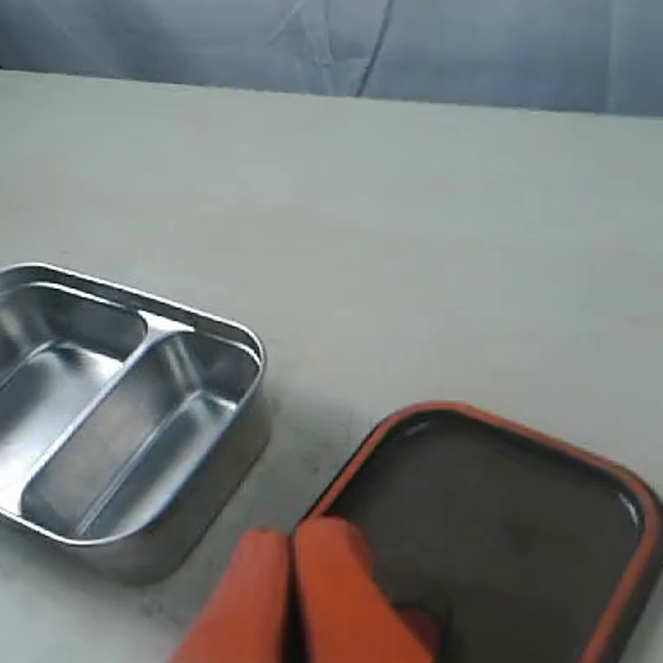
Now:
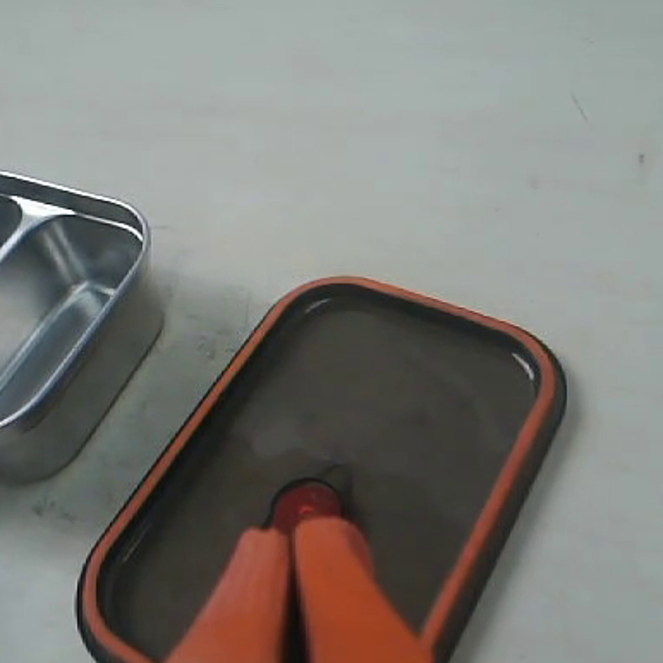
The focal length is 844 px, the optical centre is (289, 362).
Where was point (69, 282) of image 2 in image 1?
[183, 389]
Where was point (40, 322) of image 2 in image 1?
[155, 426]
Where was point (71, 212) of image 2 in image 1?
[193, 329]
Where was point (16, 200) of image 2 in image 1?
[142, 314]
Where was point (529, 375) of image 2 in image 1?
[633, 515]
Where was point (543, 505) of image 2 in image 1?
[646, 650]
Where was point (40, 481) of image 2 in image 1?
[149, 583]
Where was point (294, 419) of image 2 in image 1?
[395, 541]
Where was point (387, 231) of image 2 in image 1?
[488, 357]
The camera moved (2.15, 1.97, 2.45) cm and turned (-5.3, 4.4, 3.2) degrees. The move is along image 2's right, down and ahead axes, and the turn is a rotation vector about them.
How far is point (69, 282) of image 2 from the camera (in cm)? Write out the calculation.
Match in image 1: (183, 389)
Lens distortion: small
With the camera's turn undone = (183, 389) rotated by (5.3, -4.4, -3.2) degrees = (116, 318)
Parallax in x = 116 - 69 = 47 px
Pixels from centre = 116 - 289 = -173 px
Depth = (focal length × move right - pixels from centre × move ahead) / parallax = (844 × 2.15 - (-173) × 2.45) / 47 = (1814.6 - (-423.85)) / 47 = 2238.45 / 47 = 47.6 cm
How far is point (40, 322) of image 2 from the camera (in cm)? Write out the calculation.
Match in image 1: (155, 426)
Lens distortion: small
With the camera's turn undone = (155, 426) rotated by (5.3, -4.4, -3.2) degrees = (90, 357)
Parallax in x = 90 - 40 = 50 px
Pixels from centre = 90 - 289 = -199 px
Depth = (focal length × move right - pixels from centre × move ahead) / parallax = (844 × 2.15 - (-199) × 2.45) / 50 = (1814.6 - (-487.55)) / 50 = 2302.15 / 50 = 46.0 cm
